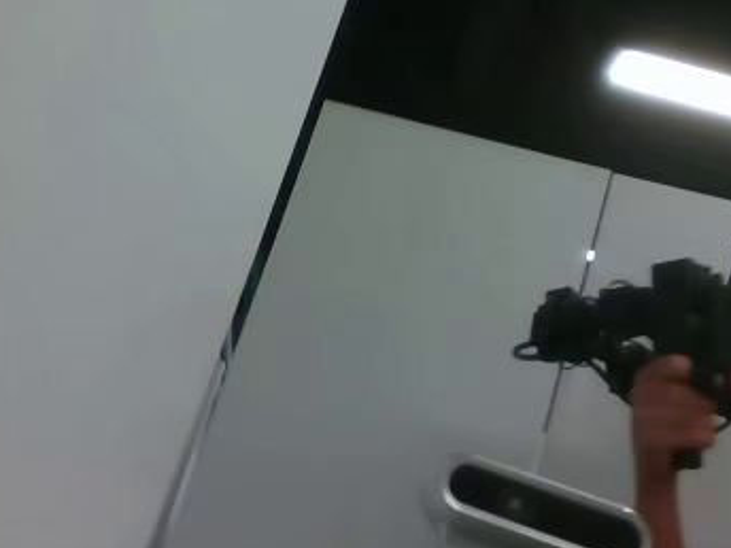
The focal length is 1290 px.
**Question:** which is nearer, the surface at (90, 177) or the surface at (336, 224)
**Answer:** the surface at (90, 177)

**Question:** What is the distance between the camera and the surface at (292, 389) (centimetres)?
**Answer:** 153.3 centimetres

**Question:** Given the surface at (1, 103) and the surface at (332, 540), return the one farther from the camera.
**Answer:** the surface at (332, 540)

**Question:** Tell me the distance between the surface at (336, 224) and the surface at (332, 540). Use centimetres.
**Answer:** 38.2 centimetres

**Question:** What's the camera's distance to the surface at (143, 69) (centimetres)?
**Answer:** 102.6 centimetres

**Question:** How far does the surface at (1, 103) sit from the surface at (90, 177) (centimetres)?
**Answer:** 9.1 centimetres

